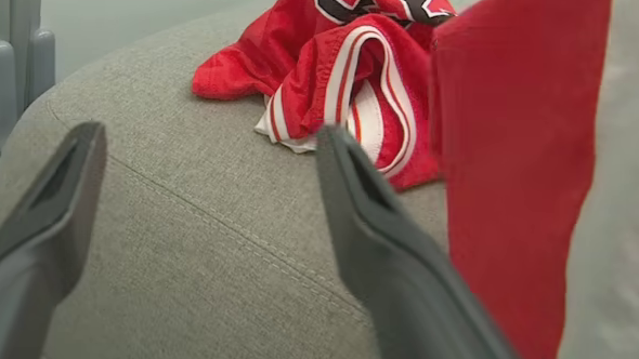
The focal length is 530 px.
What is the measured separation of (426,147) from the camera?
0.36 m

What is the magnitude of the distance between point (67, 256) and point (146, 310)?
28.2 centimetres

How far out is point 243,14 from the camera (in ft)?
1.81

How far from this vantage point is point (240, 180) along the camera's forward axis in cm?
34.9

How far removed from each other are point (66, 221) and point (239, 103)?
32.6 centimetres

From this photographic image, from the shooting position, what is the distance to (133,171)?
0.34 metres

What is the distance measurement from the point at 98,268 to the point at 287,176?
143mm

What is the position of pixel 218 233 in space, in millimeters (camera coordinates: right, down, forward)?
(-62, 33, 331)

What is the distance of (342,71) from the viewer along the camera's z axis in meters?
0.34

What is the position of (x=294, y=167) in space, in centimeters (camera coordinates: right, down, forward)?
(-1.7, -0.9, 36.4)

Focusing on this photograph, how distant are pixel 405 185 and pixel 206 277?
0.457 ft

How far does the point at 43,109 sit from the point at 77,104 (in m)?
0.03

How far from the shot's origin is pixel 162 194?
0.34 metres

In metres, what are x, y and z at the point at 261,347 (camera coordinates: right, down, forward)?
(-0.034, 0.097, 0.322)

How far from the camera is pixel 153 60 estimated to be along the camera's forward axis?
42.4 cm

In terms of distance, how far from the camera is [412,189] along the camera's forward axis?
369 mm

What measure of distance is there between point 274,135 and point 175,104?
3.17 inches

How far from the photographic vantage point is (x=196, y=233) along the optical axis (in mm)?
332
